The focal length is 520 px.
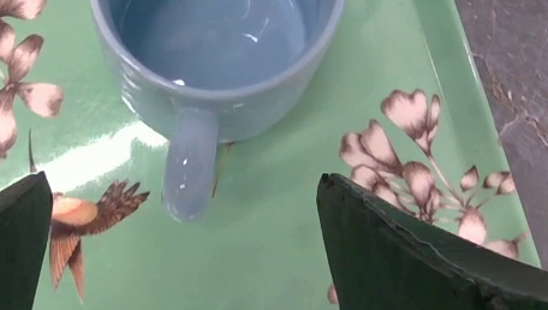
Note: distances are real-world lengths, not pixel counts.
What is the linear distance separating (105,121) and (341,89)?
0.391ft

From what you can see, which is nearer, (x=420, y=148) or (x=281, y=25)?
(x=281, y=25)

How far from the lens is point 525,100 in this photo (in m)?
0.286

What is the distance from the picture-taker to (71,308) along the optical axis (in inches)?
9.36

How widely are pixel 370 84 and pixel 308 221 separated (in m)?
0.075

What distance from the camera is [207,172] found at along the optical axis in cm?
18.8

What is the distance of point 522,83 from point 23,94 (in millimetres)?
254

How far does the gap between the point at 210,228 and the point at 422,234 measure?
159 mm

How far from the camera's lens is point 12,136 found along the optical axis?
24.0cm

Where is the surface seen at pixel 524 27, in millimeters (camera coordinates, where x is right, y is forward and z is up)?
(128, 290, 67)

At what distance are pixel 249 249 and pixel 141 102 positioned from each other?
9.3 centimetres

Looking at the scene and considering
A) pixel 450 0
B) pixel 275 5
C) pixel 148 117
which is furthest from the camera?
pixel 450 0

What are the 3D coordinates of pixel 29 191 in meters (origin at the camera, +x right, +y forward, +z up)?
(-0.060, 0.120, -0.009)

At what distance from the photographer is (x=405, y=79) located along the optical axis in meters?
0.273

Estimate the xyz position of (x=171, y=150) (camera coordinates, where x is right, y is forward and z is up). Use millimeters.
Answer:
(-38, 186, 2)

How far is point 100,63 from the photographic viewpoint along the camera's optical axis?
25.0 cm

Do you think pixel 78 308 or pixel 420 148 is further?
pixel 420 148

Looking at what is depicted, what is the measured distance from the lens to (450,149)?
10.75 inches

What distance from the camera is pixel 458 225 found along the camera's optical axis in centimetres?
27.0

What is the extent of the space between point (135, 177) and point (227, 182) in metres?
0.045

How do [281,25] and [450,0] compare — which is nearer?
[281,25]

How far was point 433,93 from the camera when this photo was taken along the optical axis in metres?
0.274

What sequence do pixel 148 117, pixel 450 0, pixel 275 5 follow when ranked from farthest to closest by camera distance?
1. pixel 450 0
2. pixel 275 5
3. pixel 148 117
